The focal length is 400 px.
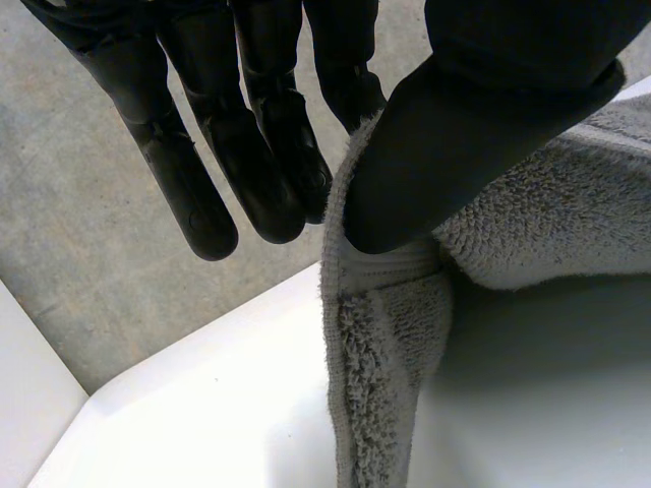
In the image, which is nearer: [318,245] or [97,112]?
[97,112]

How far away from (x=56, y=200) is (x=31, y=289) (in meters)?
0.122

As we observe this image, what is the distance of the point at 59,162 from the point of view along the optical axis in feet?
1.765

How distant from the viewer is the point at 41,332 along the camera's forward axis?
1.726 ft

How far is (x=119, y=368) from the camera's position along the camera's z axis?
1.850 ft

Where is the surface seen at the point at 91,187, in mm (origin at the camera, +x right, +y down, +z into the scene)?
(-329, -84, 553)

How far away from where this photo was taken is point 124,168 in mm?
571

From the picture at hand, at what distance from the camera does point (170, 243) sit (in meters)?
0.594

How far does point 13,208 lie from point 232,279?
0.301 meters

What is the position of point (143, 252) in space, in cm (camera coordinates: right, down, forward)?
(-26.6, 0.8, 58.0)

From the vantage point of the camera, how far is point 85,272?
0.549m

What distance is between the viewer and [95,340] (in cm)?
55.2

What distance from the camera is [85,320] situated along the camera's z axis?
1.796 feet

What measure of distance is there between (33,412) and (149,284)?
21.6 cm

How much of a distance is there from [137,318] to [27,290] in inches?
5.51

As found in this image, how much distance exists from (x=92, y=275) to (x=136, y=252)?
6.5cm

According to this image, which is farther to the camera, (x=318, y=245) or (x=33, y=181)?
(x=318, y=245)

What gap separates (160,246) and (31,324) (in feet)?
0.622

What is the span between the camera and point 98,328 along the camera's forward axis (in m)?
0.554

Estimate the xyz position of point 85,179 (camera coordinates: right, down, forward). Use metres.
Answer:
(-0.334, -0.095, 0.550)
